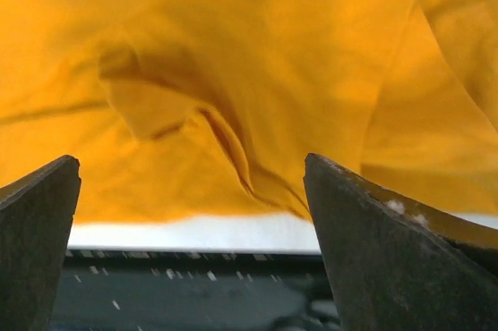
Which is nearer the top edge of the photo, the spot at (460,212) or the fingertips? The fingertips.
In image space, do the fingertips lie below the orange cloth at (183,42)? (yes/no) Yes.
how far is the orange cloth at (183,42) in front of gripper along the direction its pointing ~10.6 centimetres.
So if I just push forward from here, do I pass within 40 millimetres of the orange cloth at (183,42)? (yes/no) Yes.
